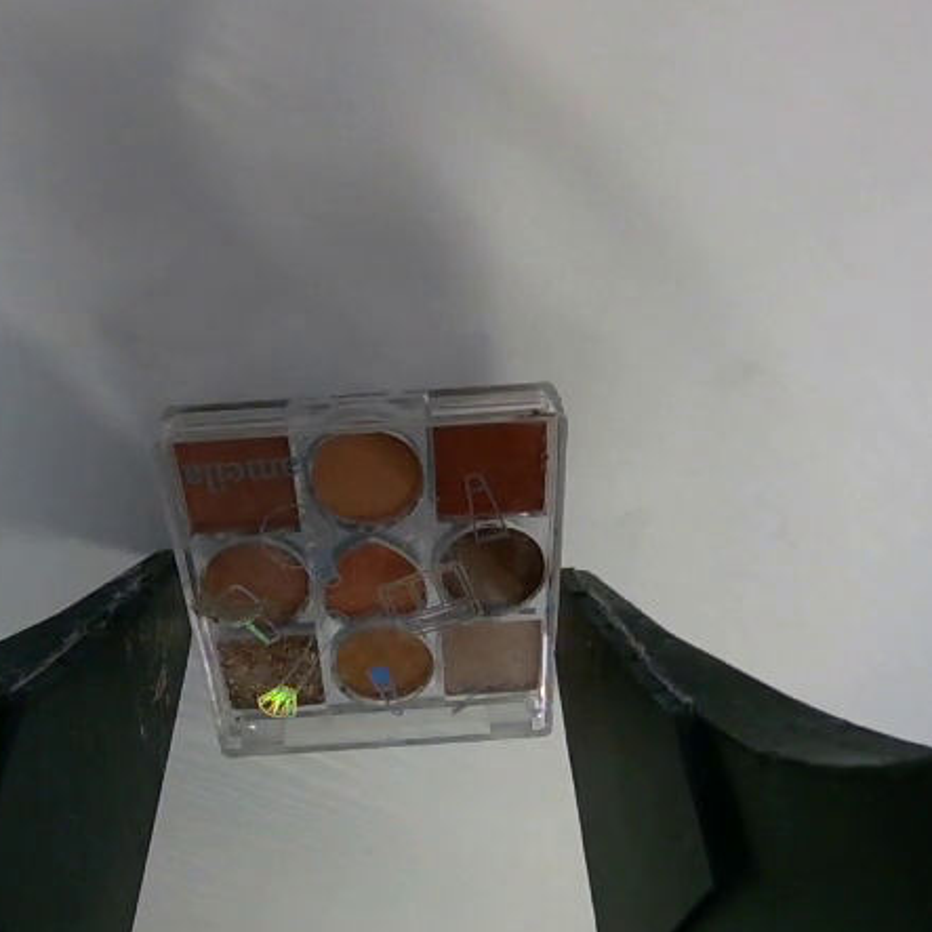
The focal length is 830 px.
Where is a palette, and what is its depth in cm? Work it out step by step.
Location: (367, 539)
Endpoints: (183, 582), (559, 558)
Apparent span = √((559 − 183)² + (582 − 558)²) = 377 px
True span ≈ 6.2 cm
Depth = focal length × true span / apparent span = 830 × 6.2 / 377 = 13.6 cm
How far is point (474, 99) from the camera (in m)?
0.134
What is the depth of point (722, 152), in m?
0.153
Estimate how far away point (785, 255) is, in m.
0.170
